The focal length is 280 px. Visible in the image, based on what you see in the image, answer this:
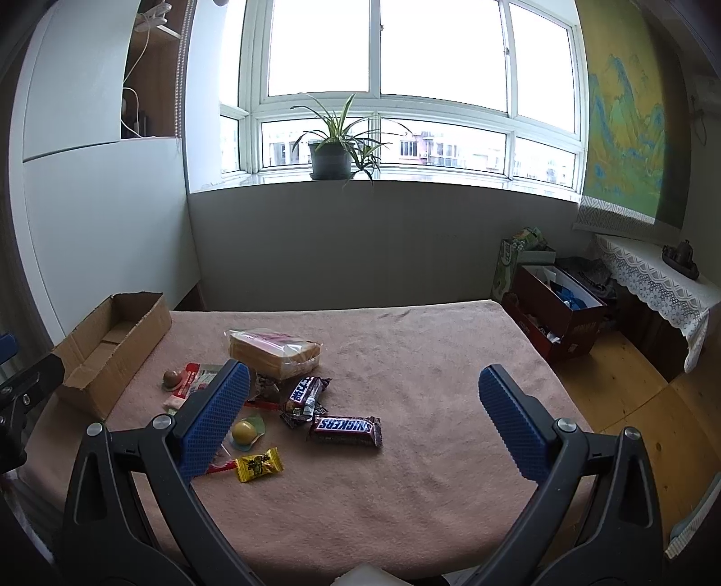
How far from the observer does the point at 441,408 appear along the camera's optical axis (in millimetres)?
299

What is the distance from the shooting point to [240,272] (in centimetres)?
92.1

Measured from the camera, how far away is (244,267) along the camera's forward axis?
915mm

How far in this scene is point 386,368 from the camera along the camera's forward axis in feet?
1.210

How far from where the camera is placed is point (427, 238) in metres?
0.915

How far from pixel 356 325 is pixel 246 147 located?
1.393 meters

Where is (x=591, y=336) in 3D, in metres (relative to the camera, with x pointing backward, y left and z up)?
(-0.638, -0.718, -0.162)

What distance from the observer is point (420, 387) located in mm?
333

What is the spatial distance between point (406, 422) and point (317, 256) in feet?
2.329

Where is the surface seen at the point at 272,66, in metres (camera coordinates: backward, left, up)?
(-1.180, 0.520, 1.269)

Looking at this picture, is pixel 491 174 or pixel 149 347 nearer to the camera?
pixel 149 347

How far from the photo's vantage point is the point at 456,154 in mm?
1494

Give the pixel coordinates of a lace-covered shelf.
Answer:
(654,280)

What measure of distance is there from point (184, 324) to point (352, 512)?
430 mm

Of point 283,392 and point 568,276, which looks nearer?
point 283,392

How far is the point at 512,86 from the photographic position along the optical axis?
1260 mm

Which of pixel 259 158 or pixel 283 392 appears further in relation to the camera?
pixel 259 158

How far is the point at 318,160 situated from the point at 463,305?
61.7 centimetres
